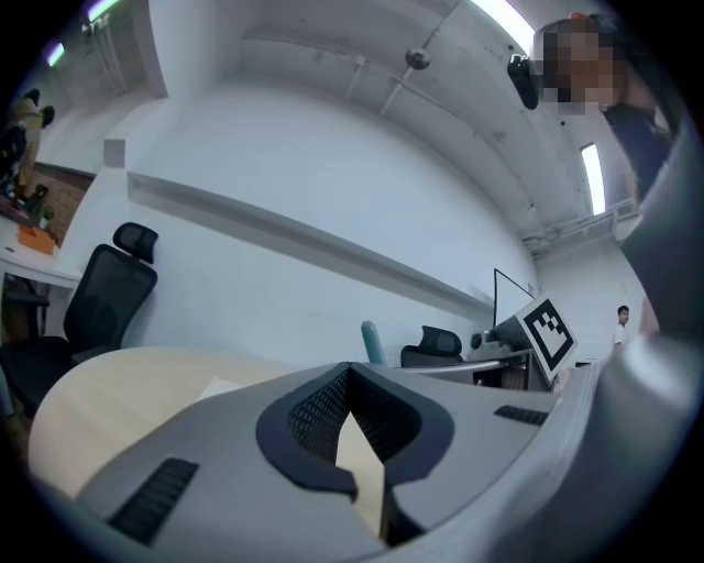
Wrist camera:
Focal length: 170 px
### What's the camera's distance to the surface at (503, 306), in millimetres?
1062 mm

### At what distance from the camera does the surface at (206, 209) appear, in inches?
30.7 in

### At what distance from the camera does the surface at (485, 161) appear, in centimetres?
140.1 cm

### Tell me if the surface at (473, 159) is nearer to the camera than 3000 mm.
yes

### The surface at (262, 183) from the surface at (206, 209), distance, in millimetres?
405 mm

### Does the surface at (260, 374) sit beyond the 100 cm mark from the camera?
no

